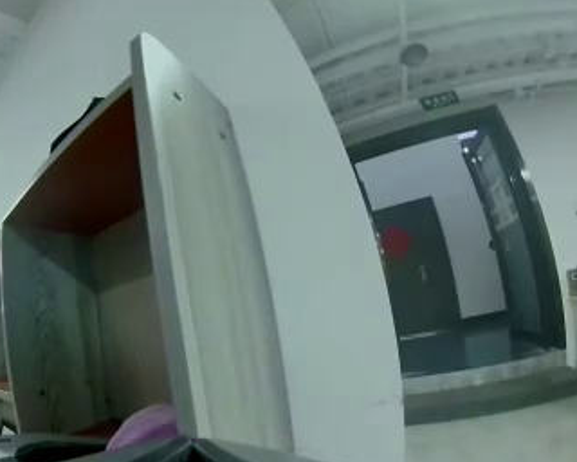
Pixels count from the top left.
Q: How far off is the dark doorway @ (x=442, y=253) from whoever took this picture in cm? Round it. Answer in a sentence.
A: The dark doorway @ (x=442, y=253) sits about 321 cm away.
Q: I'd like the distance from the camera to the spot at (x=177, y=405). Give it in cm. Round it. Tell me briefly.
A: 10 cm from the camera.
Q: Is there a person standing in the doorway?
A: No, nobody is there.
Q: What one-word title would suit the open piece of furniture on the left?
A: Cabinet
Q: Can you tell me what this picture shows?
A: A tilted indoor view shows an open wooden cabinet with a reddish interior surface on the left, a white wall beside it, and a dark-framed doorway leading to another area on the right.
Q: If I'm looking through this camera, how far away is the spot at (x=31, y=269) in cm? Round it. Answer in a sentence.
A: The camera is 23 cm from the spot at (x=31, y=269).
